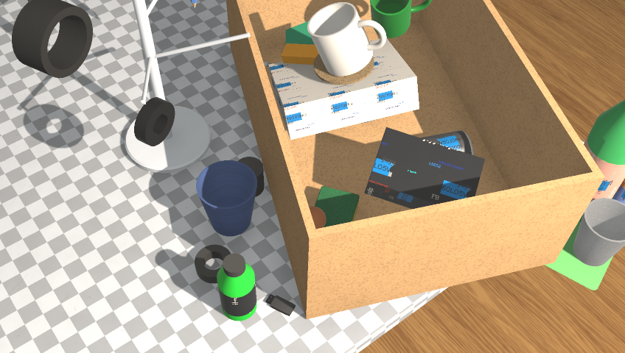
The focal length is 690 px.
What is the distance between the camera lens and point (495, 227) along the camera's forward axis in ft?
3.09

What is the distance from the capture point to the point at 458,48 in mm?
1255

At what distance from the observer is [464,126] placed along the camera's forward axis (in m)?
1.25

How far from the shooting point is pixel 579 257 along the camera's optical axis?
1083 millimetres

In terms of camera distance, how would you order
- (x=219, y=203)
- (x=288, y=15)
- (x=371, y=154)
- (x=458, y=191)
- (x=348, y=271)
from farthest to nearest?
(x=288, y=15)
(x=371, y=154)
(x=219, y=203)
(x=458, y=191)
(x=348, y=271)

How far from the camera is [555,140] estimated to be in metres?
0.99

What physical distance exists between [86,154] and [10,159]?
0.13m

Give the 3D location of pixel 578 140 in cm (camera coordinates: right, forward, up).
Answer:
(36.3, 94.7, 4.9)

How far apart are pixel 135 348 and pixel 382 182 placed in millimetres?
431

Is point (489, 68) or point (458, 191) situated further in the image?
point (489, 68)

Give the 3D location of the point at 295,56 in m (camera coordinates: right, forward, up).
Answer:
(-0.028, 1.177, 0.204)

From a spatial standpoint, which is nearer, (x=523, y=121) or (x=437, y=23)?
(x=523, y=121)

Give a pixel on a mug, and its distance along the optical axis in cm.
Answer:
(346, 43), 105.0 cm

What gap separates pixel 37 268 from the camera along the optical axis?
1.06 m

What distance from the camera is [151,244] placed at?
1.09m

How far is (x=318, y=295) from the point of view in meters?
0.96

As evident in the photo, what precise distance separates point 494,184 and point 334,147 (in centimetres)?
28.0

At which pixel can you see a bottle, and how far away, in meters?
[236, 287], 0.941 meters

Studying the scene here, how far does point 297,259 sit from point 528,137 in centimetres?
40.3
